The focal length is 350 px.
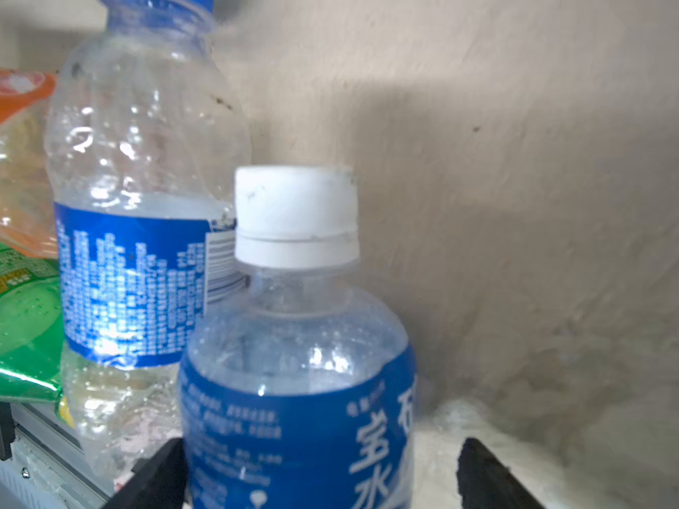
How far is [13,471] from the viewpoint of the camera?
0.299 meters

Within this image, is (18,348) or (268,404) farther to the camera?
(18,348)

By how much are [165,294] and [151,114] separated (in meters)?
0.045

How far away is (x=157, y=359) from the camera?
9.7 cm

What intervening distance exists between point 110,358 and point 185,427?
1.45 inches

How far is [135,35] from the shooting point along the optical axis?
92 mm

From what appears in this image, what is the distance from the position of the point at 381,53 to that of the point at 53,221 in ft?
0.379

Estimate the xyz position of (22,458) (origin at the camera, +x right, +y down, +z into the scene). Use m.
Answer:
(-0.279, 0.167, 0.286)

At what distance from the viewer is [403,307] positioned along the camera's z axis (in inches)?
4.49

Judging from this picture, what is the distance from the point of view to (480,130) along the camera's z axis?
96mm

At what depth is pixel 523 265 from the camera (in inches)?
3.83

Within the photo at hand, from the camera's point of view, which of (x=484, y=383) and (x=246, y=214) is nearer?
(x=246, y=214)

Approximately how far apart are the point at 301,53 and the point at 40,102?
0.083 m

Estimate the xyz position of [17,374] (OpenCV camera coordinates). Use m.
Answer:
(-0.137, 0.048, 0.140)

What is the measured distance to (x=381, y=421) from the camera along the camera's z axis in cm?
7.3

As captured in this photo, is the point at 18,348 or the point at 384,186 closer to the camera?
the point at 384,186

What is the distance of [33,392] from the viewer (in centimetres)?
14.3

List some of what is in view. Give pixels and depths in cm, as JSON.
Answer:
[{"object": "white-capped bottle", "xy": [296, 396], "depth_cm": 6.7}]
